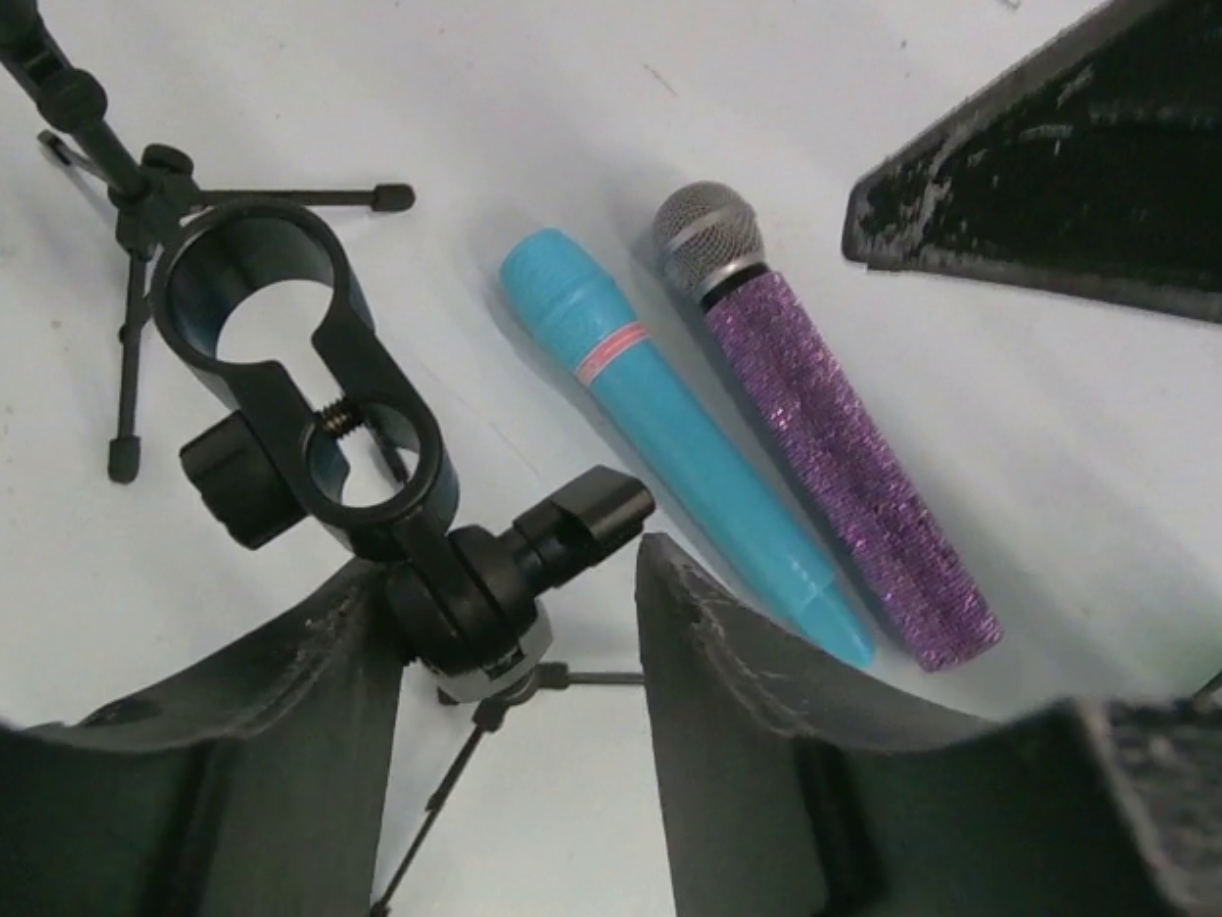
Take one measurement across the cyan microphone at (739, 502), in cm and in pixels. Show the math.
Real span: about 23.5 cm
Edge pixels: (519, 245), (872, 657)
Span in pixels = sqrt((872 - 519)^2 + (657 - 245)^2) = 543 px
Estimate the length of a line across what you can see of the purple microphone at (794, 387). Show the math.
Real span: about 23.6 cm
Edge pixels: (677, 191), (960, 664)
Span in pixels = sqrt((960 - 677)^2 + (664 - 191)^2) = 551 px
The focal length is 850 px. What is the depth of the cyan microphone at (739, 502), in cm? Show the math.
Depth = focal length * real span / span in pixels = 850 * 23.5 / 543 = 36.8 cm
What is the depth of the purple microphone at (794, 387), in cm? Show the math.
Depth = focal length * real span / span in pixels = 850 * 23.6 / 551 = 36.4 cm
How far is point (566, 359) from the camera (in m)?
0.381
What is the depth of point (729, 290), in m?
0.380
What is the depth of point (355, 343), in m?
0.117
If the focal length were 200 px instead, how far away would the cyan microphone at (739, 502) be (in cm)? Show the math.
Depth = focal length * real span / span in pixels = 200 * 23.5 / 543 = 8.7 cm
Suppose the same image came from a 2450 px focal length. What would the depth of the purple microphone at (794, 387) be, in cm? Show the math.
Depth = focal length * real span / span in pixels = 2450 * 23.6 / 551 = 104.9 cm
